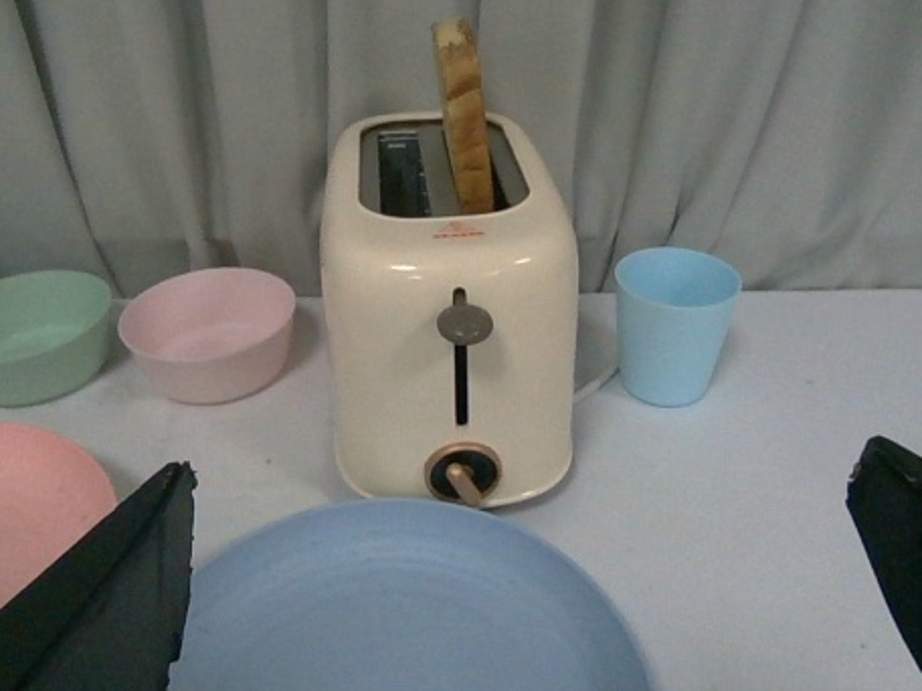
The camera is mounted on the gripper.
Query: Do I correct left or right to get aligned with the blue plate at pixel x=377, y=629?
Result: left
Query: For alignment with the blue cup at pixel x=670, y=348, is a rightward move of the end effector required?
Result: yep
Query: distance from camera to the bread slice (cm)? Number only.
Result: 41.2
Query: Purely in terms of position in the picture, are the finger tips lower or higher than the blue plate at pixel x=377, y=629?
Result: higher
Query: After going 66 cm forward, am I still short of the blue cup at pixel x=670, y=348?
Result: nope
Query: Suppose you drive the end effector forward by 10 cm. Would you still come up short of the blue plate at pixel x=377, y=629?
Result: yep
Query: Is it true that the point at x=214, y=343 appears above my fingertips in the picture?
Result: yep
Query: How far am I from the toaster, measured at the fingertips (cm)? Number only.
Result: 26.4
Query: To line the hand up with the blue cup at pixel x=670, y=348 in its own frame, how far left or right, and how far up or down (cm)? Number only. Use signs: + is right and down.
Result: (13.9, 20.7)
